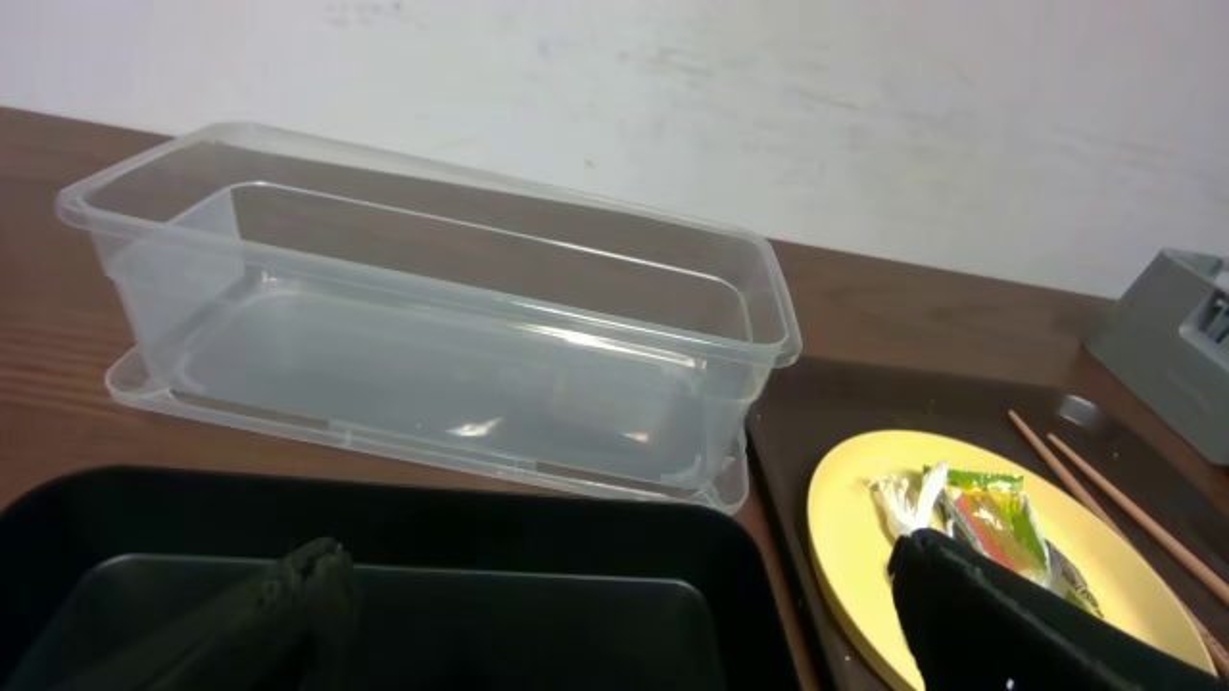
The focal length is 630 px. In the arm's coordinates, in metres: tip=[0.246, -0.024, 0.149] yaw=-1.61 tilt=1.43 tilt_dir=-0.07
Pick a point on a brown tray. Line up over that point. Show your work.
Brown tray: at (830, 402)
Going straight down, the gripper lands: below the image
Offset right in the image ≈ 0.177 m
Offset up in the image ≈ 0.259 m
Image right, in the arm's axes = (cos(yaw), sin(yaw)) = (cos(-1.61), sin(-1.61)) = (-0.039, -0.999)
Image up, in the arm's axes = (-sin(yaw), cos(yaw)) = (0.999, -0.039)
Move = offset right × image right + offset up × image up = 0.177 × (-0.039, -0.999) + 0.259 × (0.999, -0.039) = (0.252, -0.187) m
New position = tip + move = (0.246, -0.024) + (0.252, -0.187) = (0.498, -0.211) m
Distance to move = √(0.252² + (-0.187)²) = 0.314 m
Lined up before the move (within 0.02 m)? 0.314 ≥ 0.02, so no
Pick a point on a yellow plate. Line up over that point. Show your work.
Yellow plate: at (851, 544)
Going straight down, the gripper lands: below the image
Offset right in the image ≈ 0.155 m
Offset up in the image ≈ 0.142 m
Image right, in the arm's axes = (cos(yaw), sin(yaw)) = (cos(-1.61), sin(-1.61)) = (-0.039, -0.999)
Image up, in the arm's axes = (-sin(yaw), cos(yaw)) = (0.999, -0.039)
Move = offset right × image right + offset up × image up = 0.155 × (-0.039, -0.999) + 0.142 × (0.999, -0.039) = (0.136, -0.160) m
New position = tip + move = (0.246, -0.024) + (0.136, -0.160) = (0.382, -0.184) m
Distance to move = √(0.136² + (-0.160)²) = 0.210 m
Lined up before the move (within 0.02 m)? 0.210 ≥ 0.02, so no
